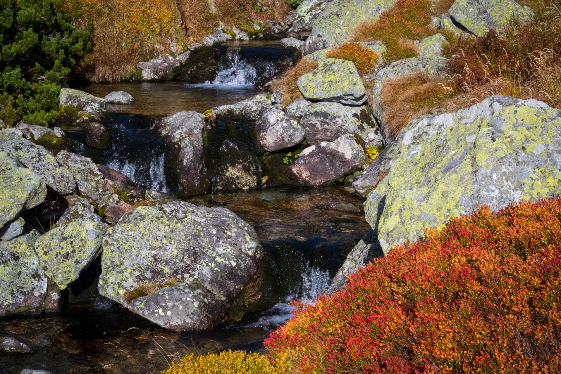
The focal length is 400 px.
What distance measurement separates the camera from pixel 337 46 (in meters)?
14.7

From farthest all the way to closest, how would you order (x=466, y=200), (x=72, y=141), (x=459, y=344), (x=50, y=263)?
(x=72, y=141), (x=50, y=263), (x=466, y=200), (x=459, y=344)

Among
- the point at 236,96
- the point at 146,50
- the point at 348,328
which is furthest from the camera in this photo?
the point at 146,50

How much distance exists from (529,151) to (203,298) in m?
4.83

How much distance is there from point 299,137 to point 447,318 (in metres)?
10.1

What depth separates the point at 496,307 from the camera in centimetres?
234

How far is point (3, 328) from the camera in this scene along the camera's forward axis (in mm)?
5957

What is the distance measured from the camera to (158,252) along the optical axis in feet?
21.4

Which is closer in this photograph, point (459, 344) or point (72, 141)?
point (459, 344)

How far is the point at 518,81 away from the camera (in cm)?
858

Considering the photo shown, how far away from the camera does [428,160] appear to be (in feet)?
15.3

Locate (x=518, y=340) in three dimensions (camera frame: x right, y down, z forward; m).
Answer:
(1.29, 0.83, 2.14)

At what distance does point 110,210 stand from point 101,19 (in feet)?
41.7

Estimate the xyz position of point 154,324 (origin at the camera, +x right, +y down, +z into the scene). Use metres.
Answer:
(-1.94, 2.12, 6.08)

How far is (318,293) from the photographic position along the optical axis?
7203 millimetres

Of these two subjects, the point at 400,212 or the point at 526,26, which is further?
the point at 526,26

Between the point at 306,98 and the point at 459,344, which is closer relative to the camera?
the point at 459,344

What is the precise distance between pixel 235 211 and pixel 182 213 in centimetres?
282

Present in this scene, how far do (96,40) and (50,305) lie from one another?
14074mm

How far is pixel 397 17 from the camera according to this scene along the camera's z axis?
14750 millimetres

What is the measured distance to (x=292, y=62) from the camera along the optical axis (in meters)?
17.4

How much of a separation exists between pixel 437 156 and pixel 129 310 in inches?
209

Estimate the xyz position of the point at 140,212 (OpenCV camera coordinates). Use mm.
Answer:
(-2401, 439, 6785)
